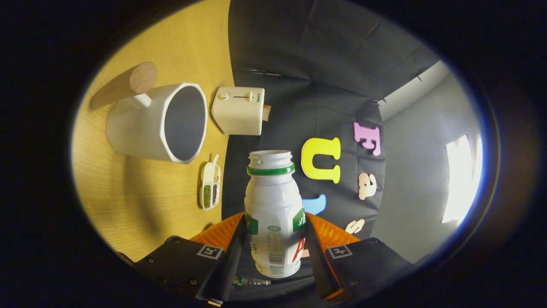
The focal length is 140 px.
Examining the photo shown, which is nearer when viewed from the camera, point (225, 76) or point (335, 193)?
point (225, 76)

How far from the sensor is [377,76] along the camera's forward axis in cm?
84.7

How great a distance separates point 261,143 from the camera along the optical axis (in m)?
0.849

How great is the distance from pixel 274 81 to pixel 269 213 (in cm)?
124.2

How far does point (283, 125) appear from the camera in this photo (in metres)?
0.919

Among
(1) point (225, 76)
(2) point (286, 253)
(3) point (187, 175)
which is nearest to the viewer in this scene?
(2) point (286, 253)

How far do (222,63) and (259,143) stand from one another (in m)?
0.563

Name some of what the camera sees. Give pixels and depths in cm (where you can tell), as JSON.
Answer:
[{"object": "round wooden coaster", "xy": [143, 78]}, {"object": "small white divided dish", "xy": [210, 185], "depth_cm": 41.1}, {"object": "wooden table", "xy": [128, 200]}, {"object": "white angular cup", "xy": [160, 124], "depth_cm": 5.9}, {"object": "small white bottle", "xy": [274, 205], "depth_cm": 10.2}, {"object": "cream toaster", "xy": [238, 110], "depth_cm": 40.4}]

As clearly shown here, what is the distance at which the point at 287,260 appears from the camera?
0.103 metres

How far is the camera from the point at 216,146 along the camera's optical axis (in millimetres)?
502

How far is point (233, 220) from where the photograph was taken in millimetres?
119

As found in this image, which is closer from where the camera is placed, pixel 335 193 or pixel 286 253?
pixel 286 253

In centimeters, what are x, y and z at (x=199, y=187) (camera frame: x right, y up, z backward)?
(-22.2, -9.3, -35.3)

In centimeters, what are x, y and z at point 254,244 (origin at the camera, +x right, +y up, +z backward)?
(-2.2, -9.5, -11.0)

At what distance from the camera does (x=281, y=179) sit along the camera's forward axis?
0.106 meters

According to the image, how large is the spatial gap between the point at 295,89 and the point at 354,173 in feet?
3.020

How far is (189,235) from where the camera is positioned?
0.246 metres

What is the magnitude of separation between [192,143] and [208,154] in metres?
0.328
